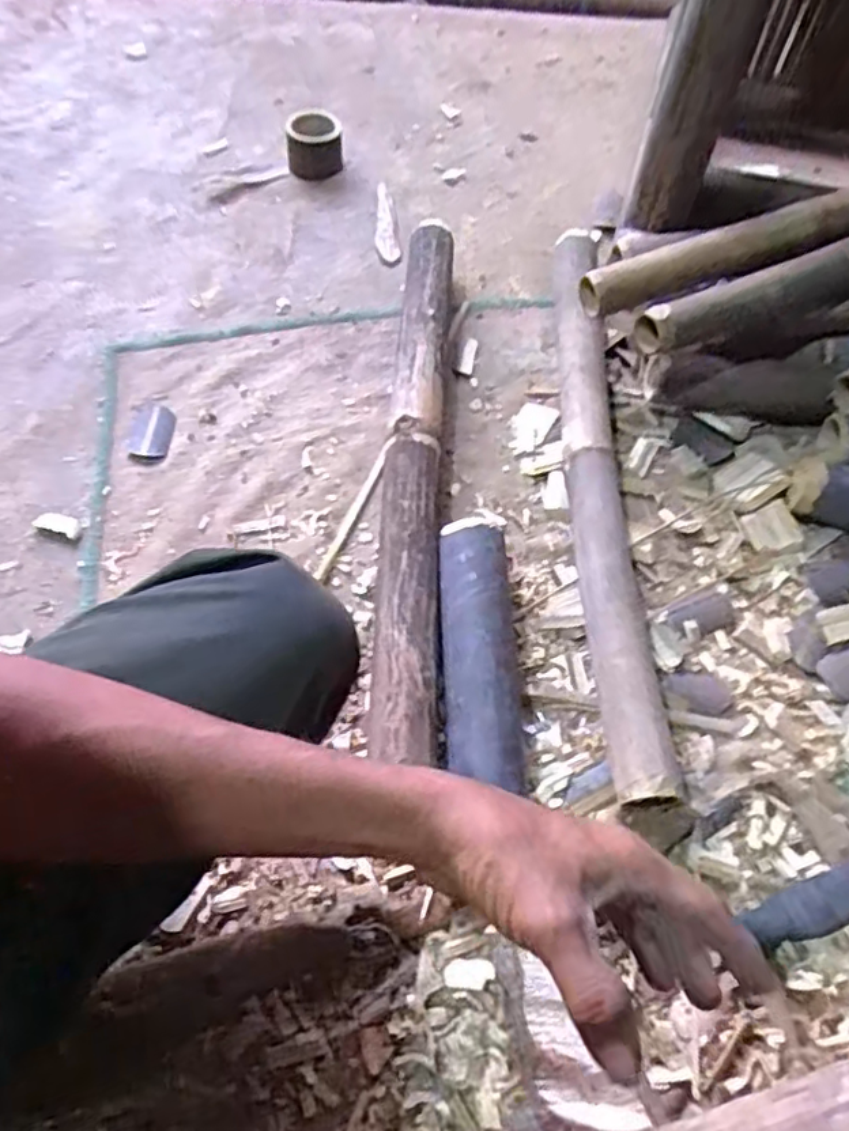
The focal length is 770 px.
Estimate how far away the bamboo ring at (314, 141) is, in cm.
104.8
